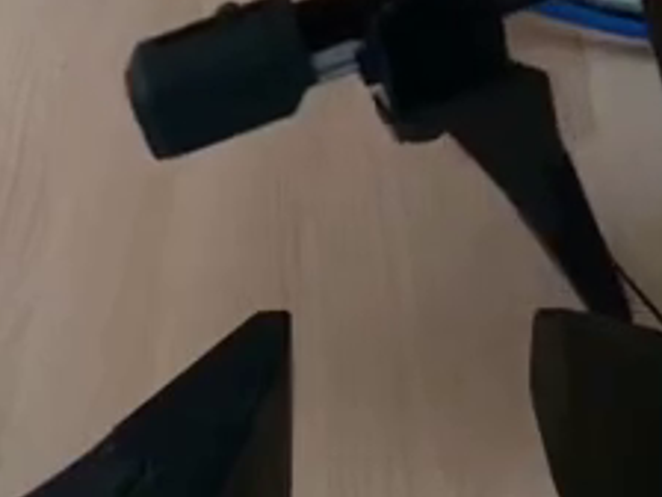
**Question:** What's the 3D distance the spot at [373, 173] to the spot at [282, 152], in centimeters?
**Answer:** About 3.2 cm.

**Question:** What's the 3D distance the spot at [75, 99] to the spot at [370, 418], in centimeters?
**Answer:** About 16.3 cm.

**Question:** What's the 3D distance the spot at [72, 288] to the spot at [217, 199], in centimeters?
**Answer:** About 5.1 cm.

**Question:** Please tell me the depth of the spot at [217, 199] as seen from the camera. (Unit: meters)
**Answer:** About 0.292 m.

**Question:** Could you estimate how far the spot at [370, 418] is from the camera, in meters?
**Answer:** About 0.245 m.

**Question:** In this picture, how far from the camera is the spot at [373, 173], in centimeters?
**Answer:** About 28.1 cm.

